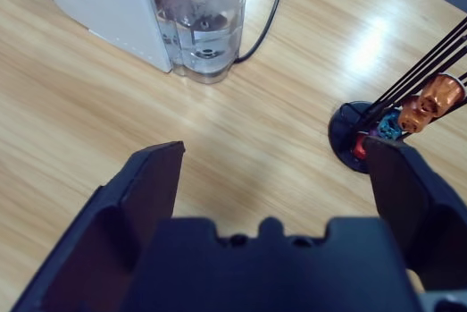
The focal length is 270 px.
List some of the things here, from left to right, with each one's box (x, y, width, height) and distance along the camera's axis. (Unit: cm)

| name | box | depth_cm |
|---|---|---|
| blue coffee capsule | [377, 110, 25, 30] | 28.4 |
| copper coffee capsule | [398, 96, 34, 37] | 25.0 |
| copper coffee capsule | [419, 74, 46, 43] | 22.1 |

